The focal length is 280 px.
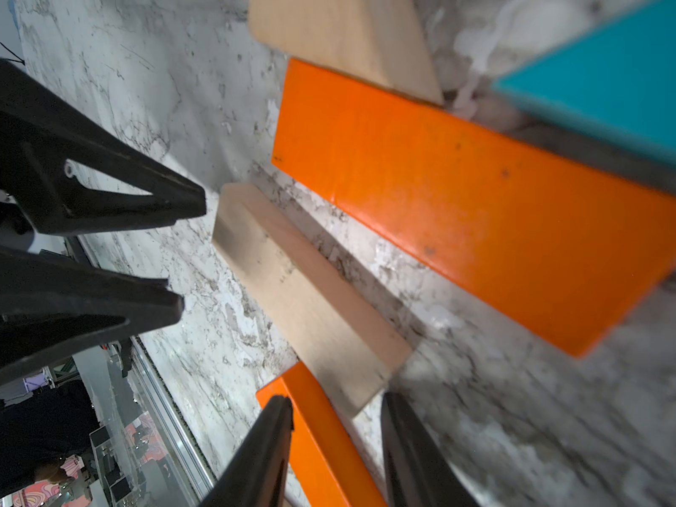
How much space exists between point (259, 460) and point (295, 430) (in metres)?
0.05

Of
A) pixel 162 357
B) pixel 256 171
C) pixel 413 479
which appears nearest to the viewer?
pixel 413 479

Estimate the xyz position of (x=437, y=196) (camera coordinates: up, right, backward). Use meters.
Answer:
(0.011, 0.021, -0.061)

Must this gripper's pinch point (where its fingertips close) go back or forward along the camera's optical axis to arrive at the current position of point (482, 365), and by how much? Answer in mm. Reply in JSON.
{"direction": "back", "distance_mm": 18}

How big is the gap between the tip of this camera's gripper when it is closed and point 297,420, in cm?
2.3

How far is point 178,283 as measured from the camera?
0.635 ft

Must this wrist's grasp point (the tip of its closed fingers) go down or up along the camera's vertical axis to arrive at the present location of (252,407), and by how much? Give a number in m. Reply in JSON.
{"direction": "down", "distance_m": 0.034}

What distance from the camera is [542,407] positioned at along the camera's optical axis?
7.1 cm

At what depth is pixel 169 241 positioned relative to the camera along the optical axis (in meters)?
0.19

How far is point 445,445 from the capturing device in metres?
0.09

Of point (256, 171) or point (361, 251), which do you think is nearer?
point (361, 251)

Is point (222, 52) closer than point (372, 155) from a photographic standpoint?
No

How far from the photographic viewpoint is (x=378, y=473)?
0.365 ft

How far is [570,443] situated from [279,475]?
7.5cm

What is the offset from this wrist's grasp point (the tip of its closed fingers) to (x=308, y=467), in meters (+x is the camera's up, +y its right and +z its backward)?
(-0.029, -0.009, -0.017)

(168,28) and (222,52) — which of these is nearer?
(222,52)

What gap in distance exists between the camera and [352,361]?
3.15 inches

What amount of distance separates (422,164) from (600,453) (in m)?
0.07

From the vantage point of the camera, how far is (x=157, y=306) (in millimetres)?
94

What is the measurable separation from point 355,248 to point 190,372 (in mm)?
195

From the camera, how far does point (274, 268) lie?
94 millimetres

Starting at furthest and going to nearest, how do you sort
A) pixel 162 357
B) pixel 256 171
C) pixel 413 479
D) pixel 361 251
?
pixel 162 357 > pixel 256 171 > pixel 361 251 > pixel 413 479

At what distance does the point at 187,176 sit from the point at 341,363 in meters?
0.13

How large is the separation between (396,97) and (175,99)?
134mm

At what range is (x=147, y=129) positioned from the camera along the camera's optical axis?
0.562 ft

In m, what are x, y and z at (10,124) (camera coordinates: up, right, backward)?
(0.035, -0.095, -0.078)

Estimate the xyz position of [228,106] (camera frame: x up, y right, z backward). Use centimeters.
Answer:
(5.8, -4.6, -11.8)
